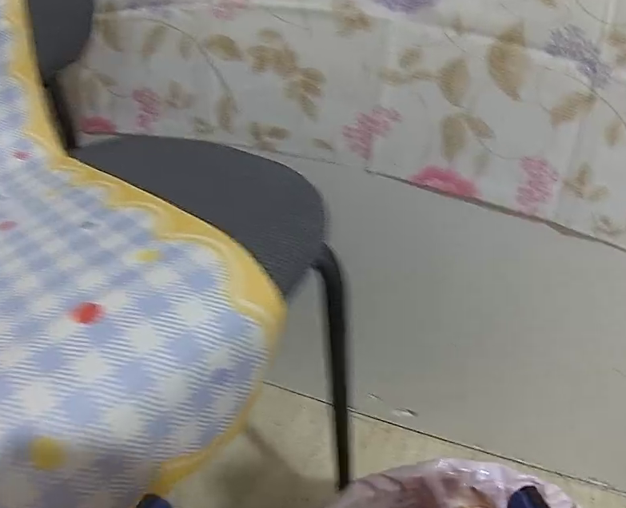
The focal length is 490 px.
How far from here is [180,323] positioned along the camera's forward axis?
9.53 inches

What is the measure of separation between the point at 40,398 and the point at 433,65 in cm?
46.5

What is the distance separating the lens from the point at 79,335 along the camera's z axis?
22.1cm

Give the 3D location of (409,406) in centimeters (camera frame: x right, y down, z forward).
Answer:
(15.0, 23.4, 72.3)

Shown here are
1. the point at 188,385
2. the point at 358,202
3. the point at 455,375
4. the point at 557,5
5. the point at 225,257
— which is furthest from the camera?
the point at 455,375

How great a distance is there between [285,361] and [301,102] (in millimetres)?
412

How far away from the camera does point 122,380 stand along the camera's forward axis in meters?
0.212

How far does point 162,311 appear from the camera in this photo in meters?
0.243

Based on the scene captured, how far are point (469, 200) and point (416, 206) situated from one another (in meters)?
0.063

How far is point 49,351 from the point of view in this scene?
210 mm

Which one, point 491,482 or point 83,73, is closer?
point 491,482

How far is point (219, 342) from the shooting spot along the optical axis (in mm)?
249

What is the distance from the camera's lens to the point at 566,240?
51.3 cm

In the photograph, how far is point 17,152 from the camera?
0.439 metres

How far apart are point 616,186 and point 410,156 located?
0.760 ft

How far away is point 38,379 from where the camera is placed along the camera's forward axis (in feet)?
0.645

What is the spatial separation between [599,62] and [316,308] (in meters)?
0.491

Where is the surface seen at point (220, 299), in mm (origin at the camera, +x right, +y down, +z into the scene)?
(-49, 24, 259)

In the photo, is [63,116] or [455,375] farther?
[455,375]

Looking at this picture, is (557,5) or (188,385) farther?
(557,5)

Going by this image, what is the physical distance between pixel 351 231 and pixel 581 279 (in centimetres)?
28.9

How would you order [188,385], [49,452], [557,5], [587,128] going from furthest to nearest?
[587,128]
[557,5]
[188,385]
[49,452]

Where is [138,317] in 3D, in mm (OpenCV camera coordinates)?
(-88, 29, 237)
